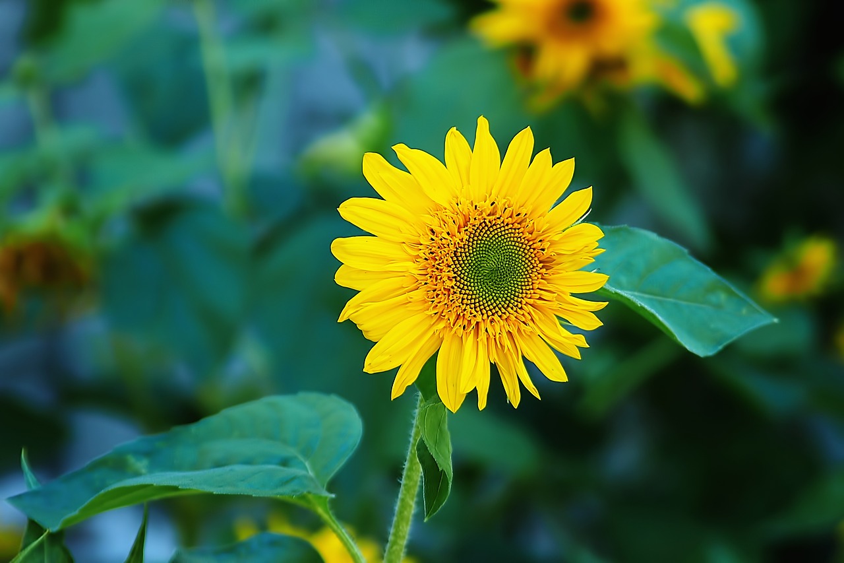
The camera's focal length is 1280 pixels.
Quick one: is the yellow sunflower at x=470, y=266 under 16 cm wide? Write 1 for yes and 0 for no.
1
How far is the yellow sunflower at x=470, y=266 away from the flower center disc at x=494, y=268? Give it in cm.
1.1
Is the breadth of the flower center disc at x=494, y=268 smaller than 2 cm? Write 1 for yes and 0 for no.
0
